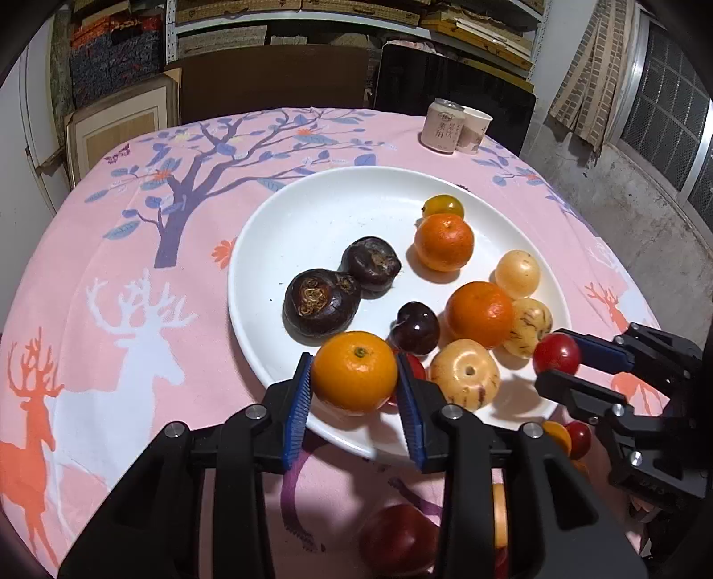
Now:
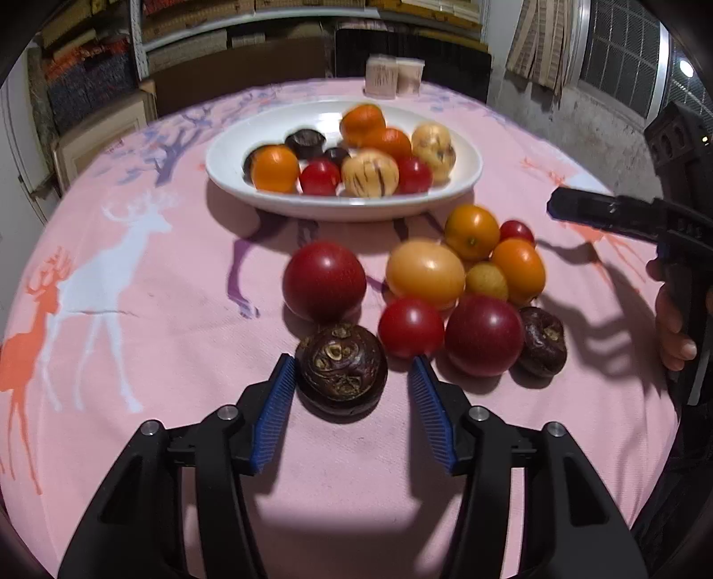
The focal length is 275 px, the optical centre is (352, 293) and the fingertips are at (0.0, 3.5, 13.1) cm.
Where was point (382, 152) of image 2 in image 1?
[482, 346]
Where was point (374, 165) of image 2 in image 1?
[478, 386]
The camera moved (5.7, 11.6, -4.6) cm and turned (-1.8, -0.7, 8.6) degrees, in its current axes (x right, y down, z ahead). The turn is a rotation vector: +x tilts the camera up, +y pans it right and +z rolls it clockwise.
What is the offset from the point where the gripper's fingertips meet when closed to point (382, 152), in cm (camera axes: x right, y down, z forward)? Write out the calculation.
Same point in image 1: (482, 346)
Lens distortion: too large to triangulate
Depth by eye ≈ 19.2 cm
Right of the camera ≈ 2.3 cm
Down from the camera ≈ -10.9 cm
Offset = (right, down, depth) - fingertips = (2.3, -10.9, 19.2) - (0.0, 3.5, 13.1) = (2.3, -14.4, 6.1) cm
Between the fingers? no
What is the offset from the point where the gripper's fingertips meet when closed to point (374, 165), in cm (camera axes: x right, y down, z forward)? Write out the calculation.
Same point in image 1: (478, 386)
Lens distortion: too large to triangulate
Depth by eye ≈ 16.9 cm
Right of the camera ≈ 1.5 cm
Down from the camera ≈ -8.5 cm
Offset = (right, down, depth) - fingertips = (1.5, -8.5, 16.9) - (0.0, 3.5, 13.1) = (1.5, -12.0, 3.8) cm
Between the fingers? no
